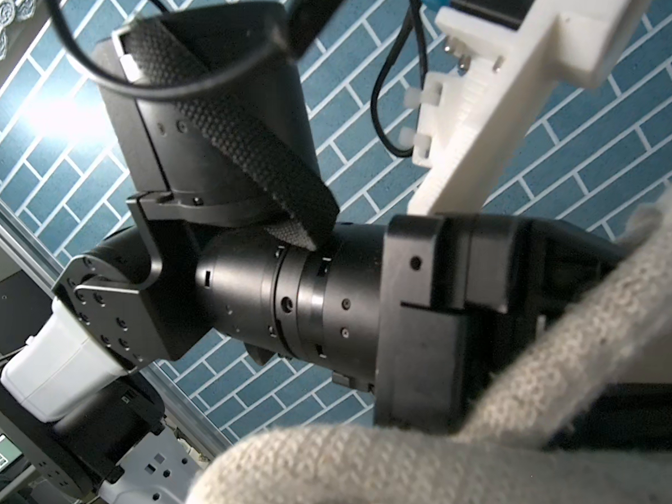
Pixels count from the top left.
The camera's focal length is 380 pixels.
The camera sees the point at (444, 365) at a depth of 0.082 meters.
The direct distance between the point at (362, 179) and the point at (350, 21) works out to 0.195 meters.
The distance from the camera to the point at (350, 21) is 0.524 meters.
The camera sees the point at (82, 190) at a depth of 0.650 meters.
